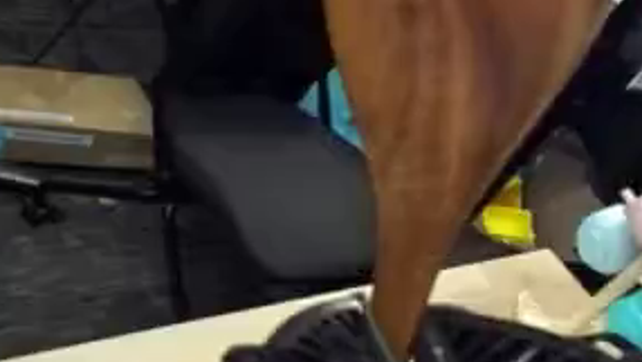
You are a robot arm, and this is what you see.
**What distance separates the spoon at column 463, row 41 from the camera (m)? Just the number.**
0.18

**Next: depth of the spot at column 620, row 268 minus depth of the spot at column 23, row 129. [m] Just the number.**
-1.05

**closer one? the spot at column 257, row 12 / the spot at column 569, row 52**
spot at column 569, row 52

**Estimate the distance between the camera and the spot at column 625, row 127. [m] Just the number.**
1.75

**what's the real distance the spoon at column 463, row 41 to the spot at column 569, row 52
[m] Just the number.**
0.02

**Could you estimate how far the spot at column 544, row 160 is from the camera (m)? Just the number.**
1.98

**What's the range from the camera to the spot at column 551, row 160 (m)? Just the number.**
1.97

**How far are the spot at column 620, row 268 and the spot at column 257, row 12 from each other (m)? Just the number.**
0.87

